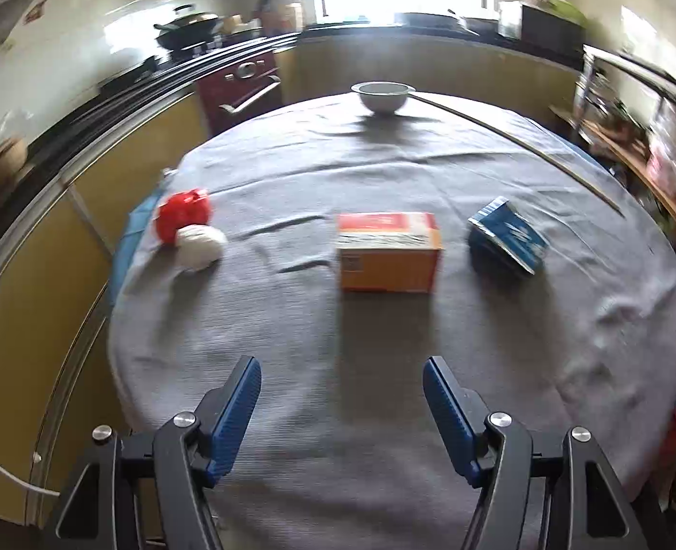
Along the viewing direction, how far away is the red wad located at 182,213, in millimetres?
307 millimetres
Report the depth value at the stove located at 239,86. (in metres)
0.759 metres
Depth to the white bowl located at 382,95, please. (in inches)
18.9 inches
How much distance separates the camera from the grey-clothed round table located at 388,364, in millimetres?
207 millimetres
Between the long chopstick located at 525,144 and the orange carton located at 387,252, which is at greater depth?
The long chopstick
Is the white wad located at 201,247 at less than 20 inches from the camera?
Yep
